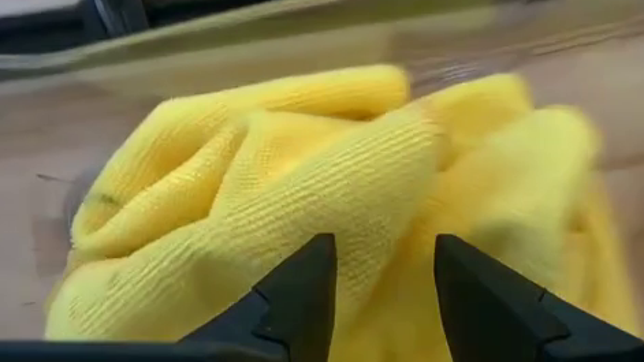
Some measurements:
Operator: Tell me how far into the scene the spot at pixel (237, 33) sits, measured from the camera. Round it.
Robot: 22 centimeters
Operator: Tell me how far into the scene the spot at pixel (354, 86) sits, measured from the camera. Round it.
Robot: 15 centimeters
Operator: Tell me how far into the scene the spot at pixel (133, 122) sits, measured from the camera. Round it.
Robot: 21 centimeters
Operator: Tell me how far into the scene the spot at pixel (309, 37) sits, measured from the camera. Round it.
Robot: 22 centimeters
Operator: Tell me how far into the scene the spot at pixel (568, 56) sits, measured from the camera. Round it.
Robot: 22 centimeters
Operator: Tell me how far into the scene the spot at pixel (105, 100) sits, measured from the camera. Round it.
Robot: 21 centimeters
